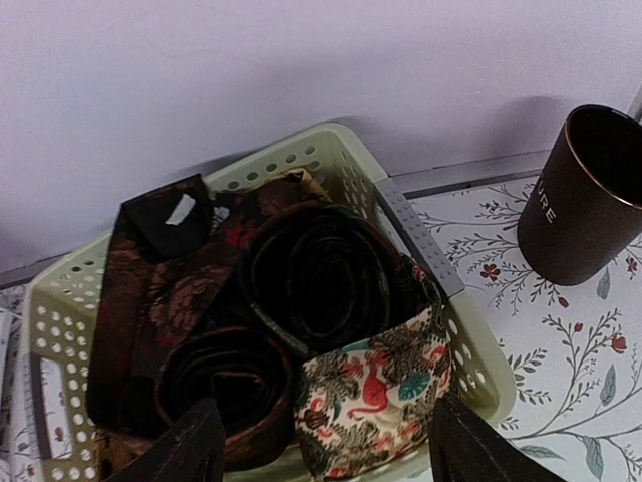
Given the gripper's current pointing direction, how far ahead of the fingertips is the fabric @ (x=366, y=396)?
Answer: 3.3 centimeters
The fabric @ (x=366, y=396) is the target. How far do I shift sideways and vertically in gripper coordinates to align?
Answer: 1.8 centimeters to the right; 3.3 centimeters down
